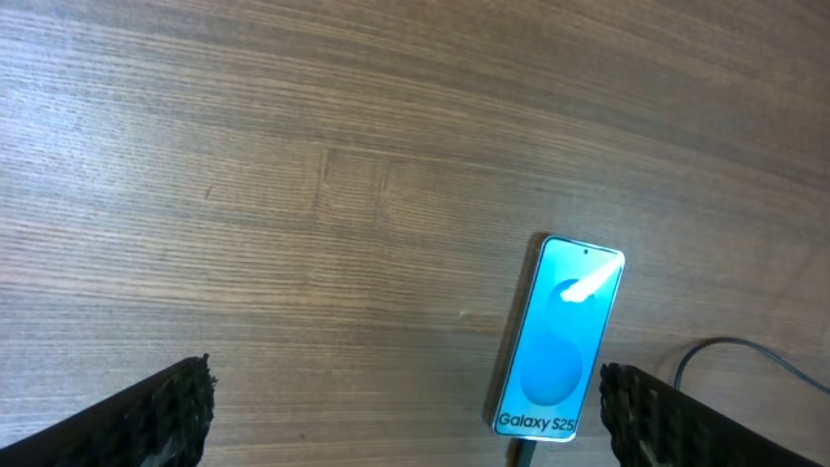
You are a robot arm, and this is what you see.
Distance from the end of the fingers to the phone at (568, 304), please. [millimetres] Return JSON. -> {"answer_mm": 230}
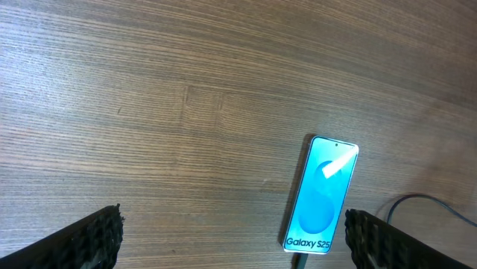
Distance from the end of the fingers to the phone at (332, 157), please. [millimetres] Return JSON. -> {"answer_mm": 231}
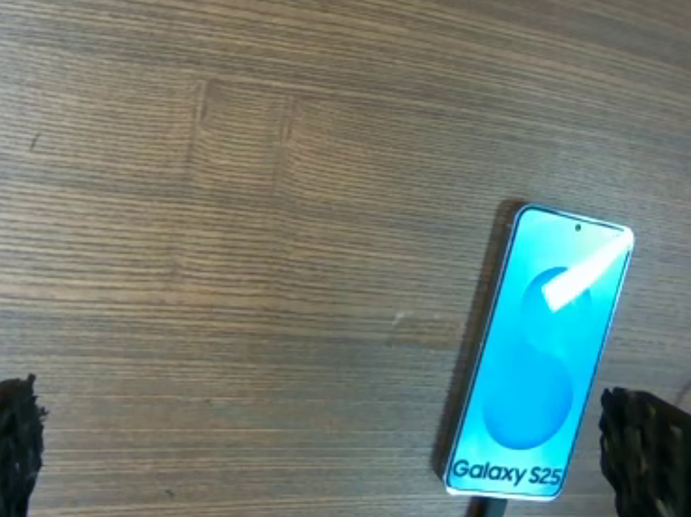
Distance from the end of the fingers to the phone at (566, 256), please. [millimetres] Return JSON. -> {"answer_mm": 231}
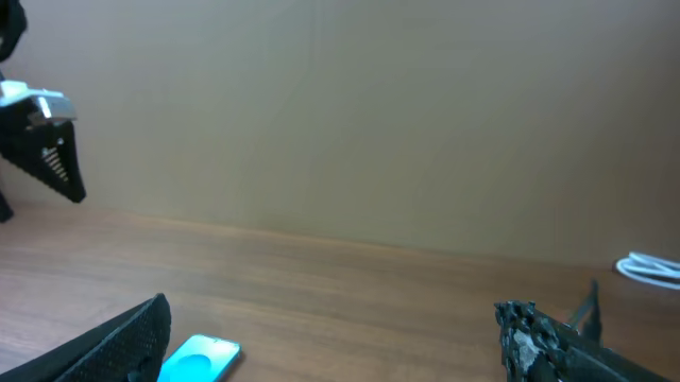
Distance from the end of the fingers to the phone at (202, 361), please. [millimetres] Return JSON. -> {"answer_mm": 334}
